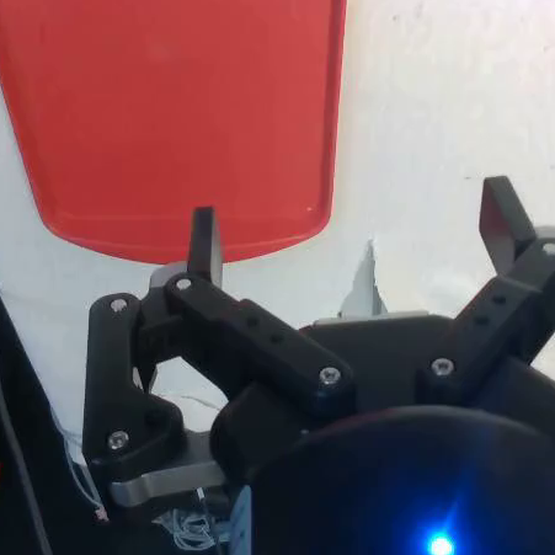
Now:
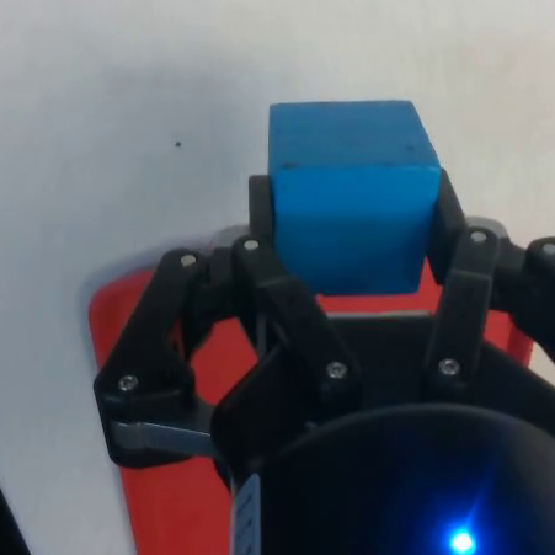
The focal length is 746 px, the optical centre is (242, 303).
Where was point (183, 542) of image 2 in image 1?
[59, 129]
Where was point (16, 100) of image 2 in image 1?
out of view
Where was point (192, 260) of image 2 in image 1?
moved
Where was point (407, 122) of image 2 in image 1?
out of view
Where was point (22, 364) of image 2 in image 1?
out of view
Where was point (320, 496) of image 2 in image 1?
on the gripper
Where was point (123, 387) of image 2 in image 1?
moved
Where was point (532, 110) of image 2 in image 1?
out of view
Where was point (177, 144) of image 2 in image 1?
out of view
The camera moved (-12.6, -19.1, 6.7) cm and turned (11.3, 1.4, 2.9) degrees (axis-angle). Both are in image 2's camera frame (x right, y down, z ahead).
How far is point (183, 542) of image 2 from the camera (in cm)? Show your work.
Same point in image 1: (59, 129)
Lens distortion: small
Corrected for the turn = (59, 129) rotated by (-11.3, -1.4, -2.9) degrees = (40, 288)
Disparity in y = 288 - 542 = -254 px
Pixels from centre = 288 - 303 = -15 px
Depth = (focal length × move down - pixels from centre × move ahead) / disparity = (746 × (-19.1) - (-15) × 6.7) / (-254) = (-14248.6 - (-100.5)) / (-254) = -14148.1 / (-254) = 55.7 cm
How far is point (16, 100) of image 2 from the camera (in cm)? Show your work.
Same point in image 1: out of view, so can't triangulate
Depth by eye ≈ 37.2 cm
